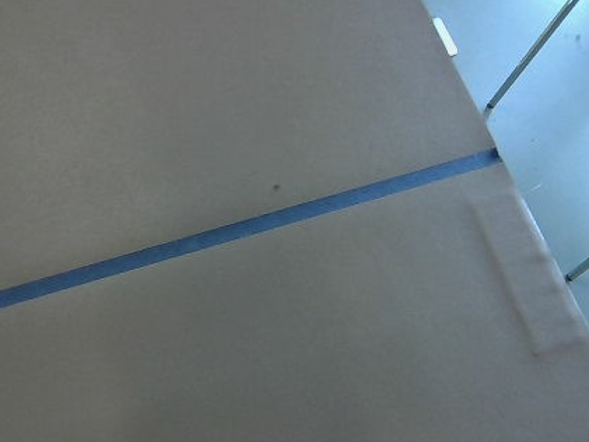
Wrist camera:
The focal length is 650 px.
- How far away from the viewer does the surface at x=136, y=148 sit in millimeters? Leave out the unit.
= 399
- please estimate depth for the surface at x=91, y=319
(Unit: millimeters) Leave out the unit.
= 353
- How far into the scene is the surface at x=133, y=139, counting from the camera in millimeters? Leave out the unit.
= 401
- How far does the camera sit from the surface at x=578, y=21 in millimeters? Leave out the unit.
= 1516
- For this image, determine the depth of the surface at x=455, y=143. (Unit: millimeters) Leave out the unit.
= 412
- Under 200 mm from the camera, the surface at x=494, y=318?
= No
